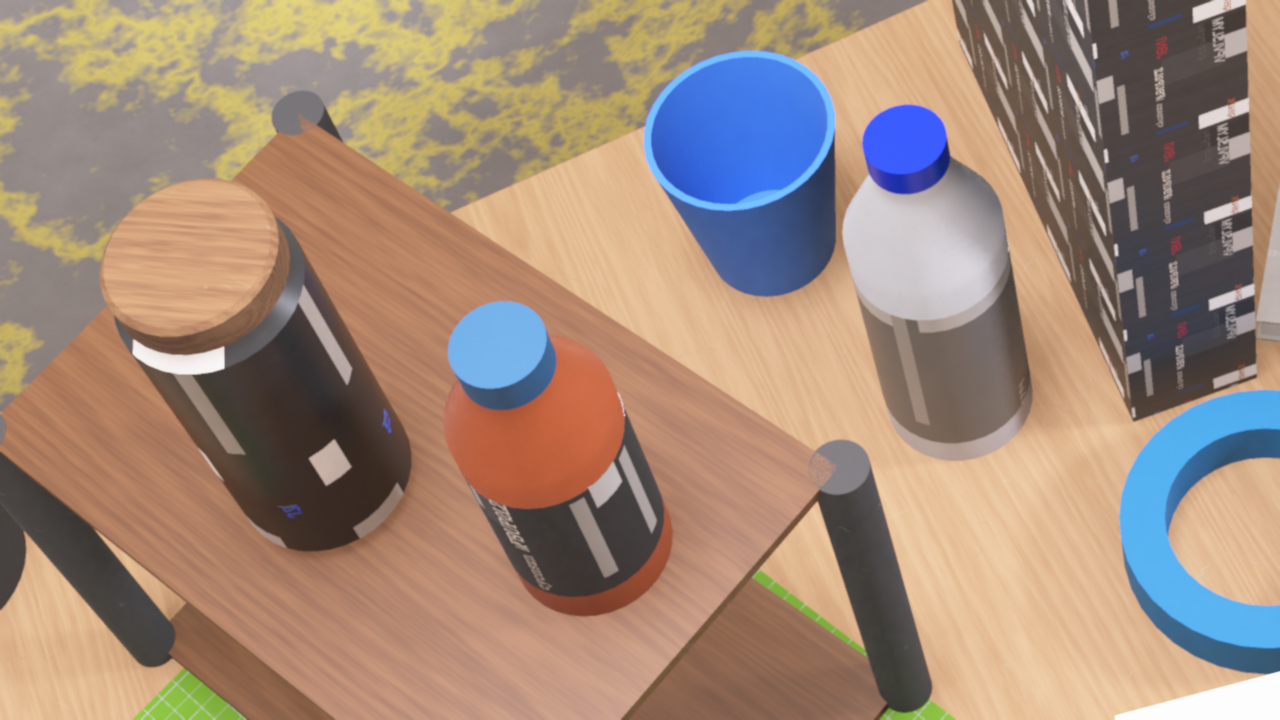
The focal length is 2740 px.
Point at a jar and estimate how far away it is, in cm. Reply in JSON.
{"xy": [256, 363], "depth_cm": 83.2}
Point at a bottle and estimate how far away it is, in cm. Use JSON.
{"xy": [936, 291], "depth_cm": 100.1}
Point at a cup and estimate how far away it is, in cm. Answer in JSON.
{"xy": [745, 156], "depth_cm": 117.5}
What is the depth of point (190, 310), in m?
0.816
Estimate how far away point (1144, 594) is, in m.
1.043
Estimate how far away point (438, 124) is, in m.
1.500
